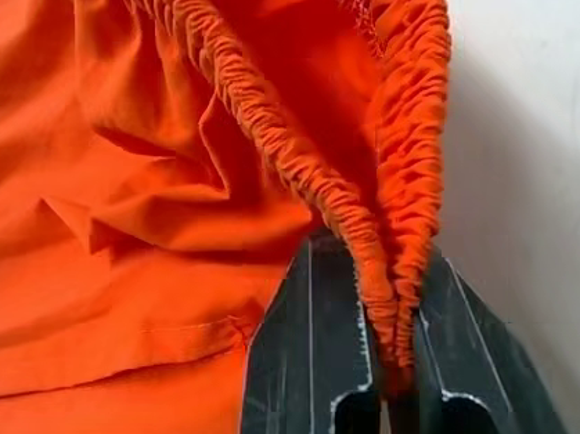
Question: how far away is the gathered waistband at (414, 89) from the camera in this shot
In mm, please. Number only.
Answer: 73

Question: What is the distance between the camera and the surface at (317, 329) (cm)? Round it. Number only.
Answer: 6

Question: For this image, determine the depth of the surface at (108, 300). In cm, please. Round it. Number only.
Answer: 16

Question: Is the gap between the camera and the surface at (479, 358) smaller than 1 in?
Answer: no

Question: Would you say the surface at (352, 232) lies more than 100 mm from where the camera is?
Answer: no

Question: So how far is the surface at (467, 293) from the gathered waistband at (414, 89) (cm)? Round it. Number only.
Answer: 3

